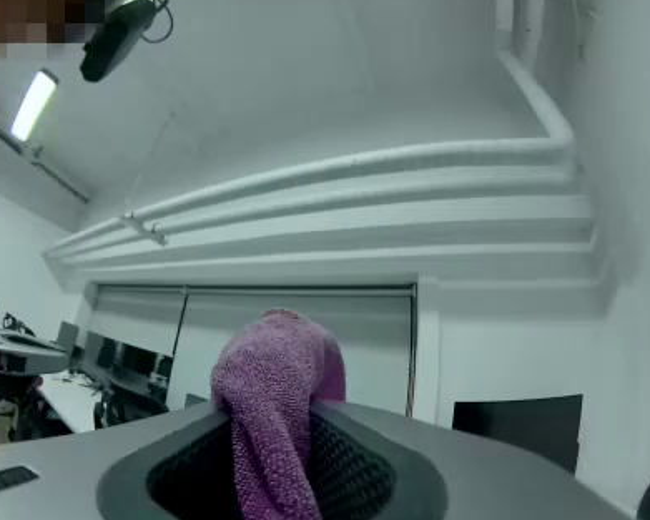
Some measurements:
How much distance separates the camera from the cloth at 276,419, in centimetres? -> Maybe 7.9 centimetres.
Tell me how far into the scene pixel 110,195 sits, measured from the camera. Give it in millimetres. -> 2621 millimetres from the camera.
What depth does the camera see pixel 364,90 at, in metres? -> Roughly 1.879 metres.
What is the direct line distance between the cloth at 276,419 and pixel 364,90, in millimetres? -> I get 2333 millimetres.
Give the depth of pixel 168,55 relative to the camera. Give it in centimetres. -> Pixel 168,55 sits about 153.6 centimetres away.
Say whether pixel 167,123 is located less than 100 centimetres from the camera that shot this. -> No.
